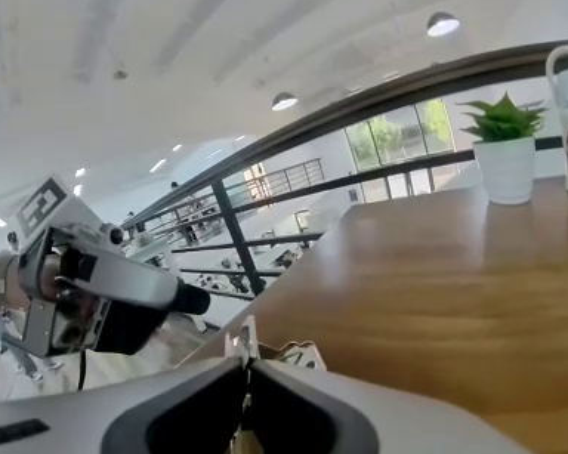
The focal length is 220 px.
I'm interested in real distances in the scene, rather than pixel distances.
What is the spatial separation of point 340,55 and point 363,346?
19.769 feet

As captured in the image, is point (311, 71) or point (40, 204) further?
point (311, 71)

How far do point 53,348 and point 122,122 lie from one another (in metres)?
5.16

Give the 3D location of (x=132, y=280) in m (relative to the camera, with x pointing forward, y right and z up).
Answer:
(0.119, -0.096, -0.033)

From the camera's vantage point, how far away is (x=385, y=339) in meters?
0.16

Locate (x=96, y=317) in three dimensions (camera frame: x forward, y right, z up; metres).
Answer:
(0.143, -0.162, -0.078)

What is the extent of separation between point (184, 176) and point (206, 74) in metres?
3.15

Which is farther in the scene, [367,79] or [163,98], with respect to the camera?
[367,79]

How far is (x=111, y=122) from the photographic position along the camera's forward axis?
11.166 ft

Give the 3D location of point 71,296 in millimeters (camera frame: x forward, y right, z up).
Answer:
(131, -178, -57)

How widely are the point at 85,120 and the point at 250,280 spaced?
450.0 cm

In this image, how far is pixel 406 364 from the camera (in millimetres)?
128

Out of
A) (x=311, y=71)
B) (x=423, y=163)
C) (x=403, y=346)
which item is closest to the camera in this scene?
(x=403, y=346)

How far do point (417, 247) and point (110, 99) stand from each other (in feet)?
16.01

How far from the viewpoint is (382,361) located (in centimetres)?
13.8

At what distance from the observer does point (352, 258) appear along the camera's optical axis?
1.013 ft

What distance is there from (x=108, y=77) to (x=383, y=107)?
4230 mm

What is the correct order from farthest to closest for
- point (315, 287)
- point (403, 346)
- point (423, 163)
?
point (423, 163) → point (315, 287) → point (403, 346)

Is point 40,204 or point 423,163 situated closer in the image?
point 40,204

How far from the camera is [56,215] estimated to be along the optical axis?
12.2 cm

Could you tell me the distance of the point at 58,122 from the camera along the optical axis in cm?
254.7

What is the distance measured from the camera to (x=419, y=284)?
205 millimetres

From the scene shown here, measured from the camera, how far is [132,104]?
3.46 m
